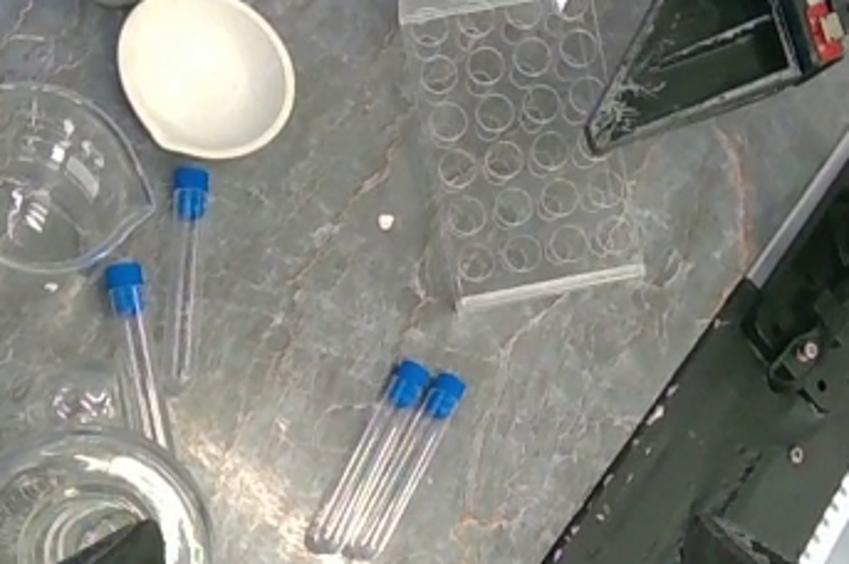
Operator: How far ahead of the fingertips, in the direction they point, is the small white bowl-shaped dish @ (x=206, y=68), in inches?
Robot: Estimated 9.9 in.
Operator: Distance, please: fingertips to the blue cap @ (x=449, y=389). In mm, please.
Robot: I'd put it at 252 mm.
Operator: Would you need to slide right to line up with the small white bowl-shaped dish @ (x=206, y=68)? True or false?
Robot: false
